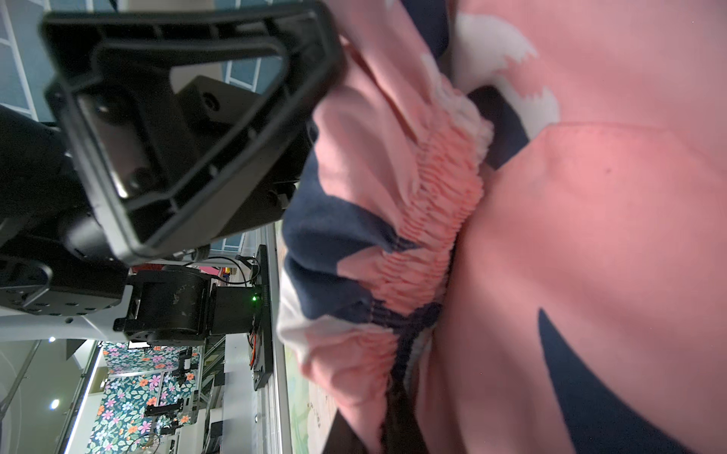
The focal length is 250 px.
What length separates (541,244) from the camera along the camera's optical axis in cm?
6.3

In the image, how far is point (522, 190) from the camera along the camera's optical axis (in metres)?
0.066

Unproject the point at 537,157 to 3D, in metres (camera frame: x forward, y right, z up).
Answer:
(0.062, 0.042, 0.017)

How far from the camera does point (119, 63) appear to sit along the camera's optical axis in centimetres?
6.0

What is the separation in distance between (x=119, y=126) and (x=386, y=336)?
0.087m

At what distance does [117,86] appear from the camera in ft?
0.202

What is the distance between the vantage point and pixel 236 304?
1.189ft

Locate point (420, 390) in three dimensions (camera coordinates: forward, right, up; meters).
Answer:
(0.091, 0.020, -0.053)

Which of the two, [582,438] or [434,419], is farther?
[434,419]

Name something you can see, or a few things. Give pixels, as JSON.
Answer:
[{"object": "shorts", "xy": [432, 188]}]

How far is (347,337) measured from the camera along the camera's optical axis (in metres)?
0.073

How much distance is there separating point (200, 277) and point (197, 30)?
1.103ft

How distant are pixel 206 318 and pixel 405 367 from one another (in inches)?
13.54

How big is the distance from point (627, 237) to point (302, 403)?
0.814 ft

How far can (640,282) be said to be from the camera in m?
0.051

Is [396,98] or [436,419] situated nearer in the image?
[396,98]

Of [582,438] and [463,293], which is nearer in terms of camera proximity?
[582,438]

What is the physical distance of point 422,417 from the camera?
89mm
